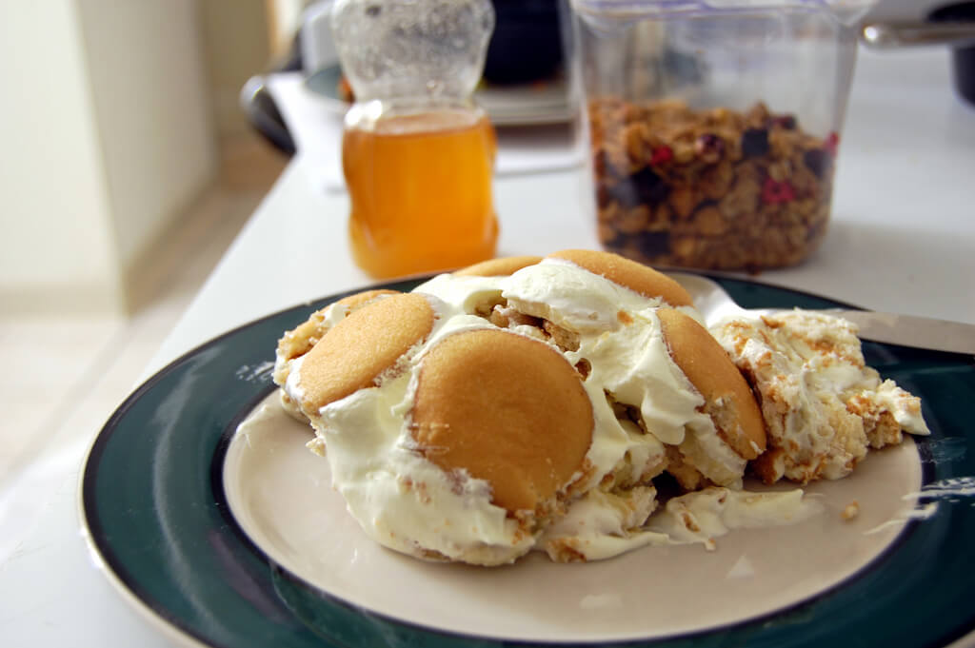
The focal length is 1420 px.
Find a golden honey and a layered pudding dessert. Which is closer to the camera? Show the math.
Golden honey: pixel (420, 191), depth ~ 52.1 cm
Layered pudding dessert: pixel (576, 411), depth ~ 35.4 cm
Depths: 35.4 < 52.1
Closer to the camera: layered pudding dessert
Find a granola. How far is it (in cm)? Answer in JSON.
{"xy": [707, 185], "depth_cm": 51.0}
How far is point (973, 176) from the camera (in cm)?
63.7
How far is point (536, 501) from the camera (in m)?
0.343
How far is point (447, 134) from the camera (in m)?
0.518
